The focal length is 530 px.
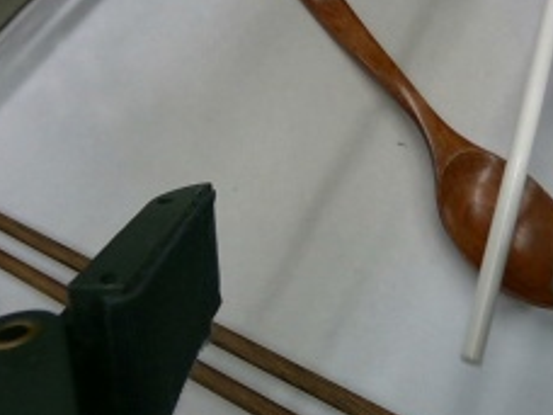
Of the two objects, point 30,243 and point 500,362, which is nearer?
point 500,362

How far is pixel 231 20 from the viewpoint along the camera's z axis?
0.229 metres

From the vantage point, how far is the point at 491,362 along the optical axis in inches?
6.92

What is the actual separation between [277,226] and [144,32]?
104mm

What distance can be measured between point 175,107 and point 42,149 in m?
0.051

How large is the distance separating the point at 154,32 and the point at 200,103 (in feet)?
0.134

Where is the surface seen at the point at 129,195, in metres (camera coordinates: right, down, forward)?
(-0.053, -0.005, 0.203)

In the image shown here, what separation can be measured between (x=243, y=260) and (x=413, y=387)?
73 millimetres

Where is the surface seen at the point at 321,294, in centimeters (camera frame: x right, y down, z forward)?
(1.6, 3.1, 18.7)

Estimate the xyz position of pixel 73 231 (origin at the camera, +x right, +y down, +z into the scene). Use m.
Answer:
(-0.071, 0.008, 0.199)

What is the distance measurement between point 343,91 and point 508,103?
0.070 metres

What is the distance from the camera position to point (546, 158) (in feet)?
0.656

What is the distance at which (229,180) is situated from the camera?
0.668 ft

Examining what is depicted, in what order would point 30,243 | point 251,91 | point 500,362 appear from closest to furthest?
1. point 500,362
2. point 30,243
3. point 251,91

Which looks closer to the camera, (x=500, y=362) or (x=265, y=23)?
(x=500, y=362)

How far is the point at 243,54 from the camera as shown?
223mm

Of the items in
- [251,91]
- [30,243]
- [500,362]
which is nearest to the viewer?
[500,362]

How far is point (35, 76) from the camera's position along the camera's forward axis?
0.731 ft

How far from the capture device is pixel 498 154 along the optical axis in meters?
0.201

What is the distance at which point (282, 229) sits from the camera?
196 millimetres

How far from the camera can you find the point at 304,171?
203 mm

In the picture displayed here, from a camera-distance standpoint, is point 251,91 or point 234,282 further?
point 251,91

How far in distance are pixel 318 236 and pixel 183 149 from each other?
2.47 inches
